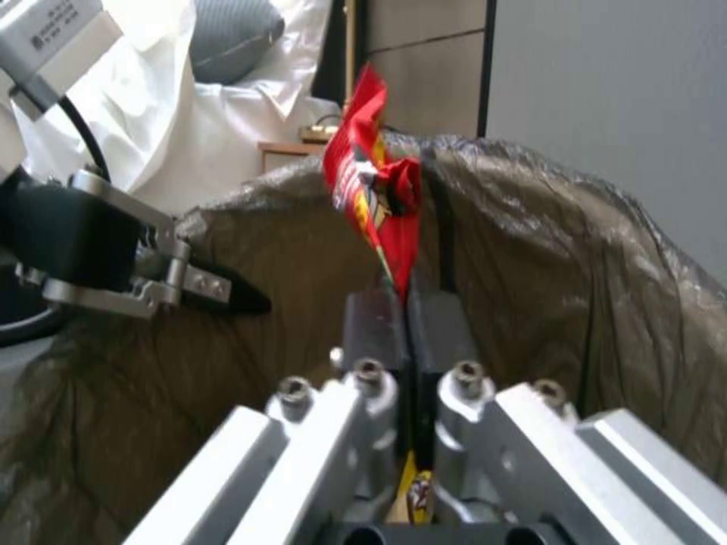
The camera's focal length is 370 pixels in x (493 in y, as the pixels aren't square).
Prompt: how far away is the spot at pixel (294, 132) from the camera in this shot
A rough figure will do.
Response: About 34 in.

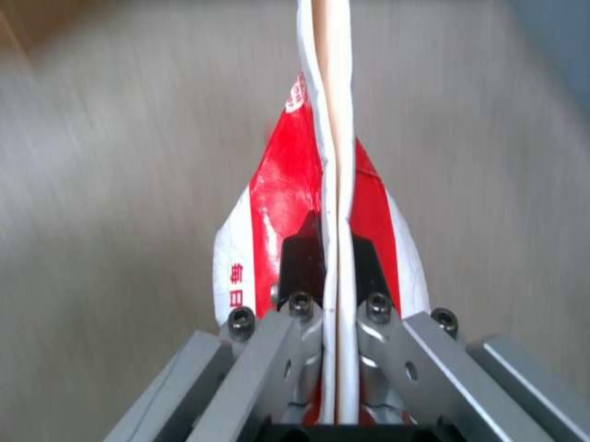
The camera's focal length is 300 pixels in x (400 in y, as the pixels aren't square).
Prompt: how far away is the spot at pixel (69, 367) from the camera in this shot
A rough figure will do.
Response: About 8 in.

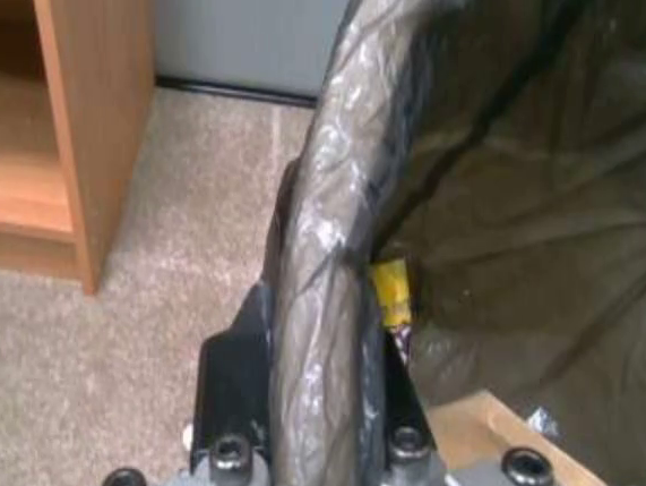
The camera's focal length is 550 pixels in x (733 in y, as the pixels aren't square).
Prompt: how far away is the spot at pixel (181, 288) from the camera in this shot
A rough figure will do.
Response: About 24 in.

